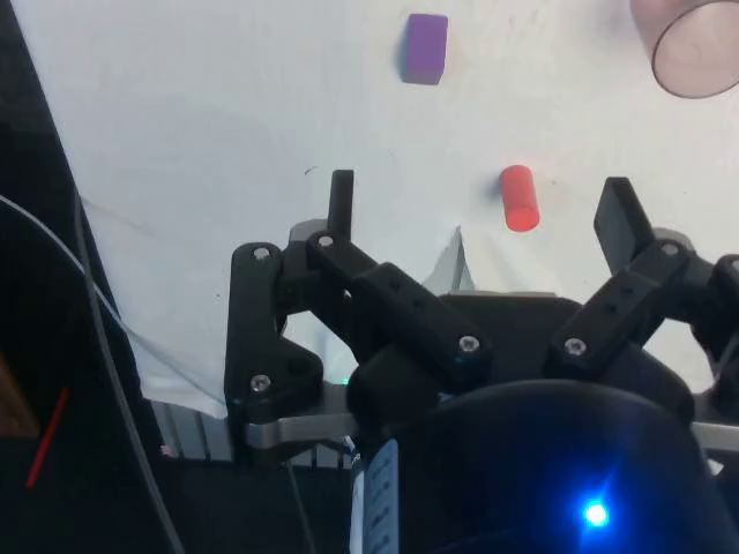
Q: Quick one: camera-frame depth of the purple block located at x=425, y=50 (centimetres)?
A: 52.7 cm
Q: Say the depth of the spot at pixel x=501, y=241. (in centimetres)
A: 69.5 cm
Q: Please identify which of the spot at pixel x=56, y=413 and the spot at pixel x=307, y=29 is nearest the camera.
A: the spot at pixel x=307, y=29
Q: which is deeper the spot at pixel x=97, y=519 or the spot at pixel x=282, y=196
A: the spot at pixel x=97, y=519
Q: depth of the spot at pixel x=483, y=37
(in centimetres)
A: 54.0 cm
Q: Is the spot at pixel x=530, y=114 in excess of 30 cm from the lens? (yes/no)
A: yes
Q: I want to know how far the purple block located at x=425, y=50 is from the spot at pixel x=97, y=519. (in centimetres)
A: 86.5 cm
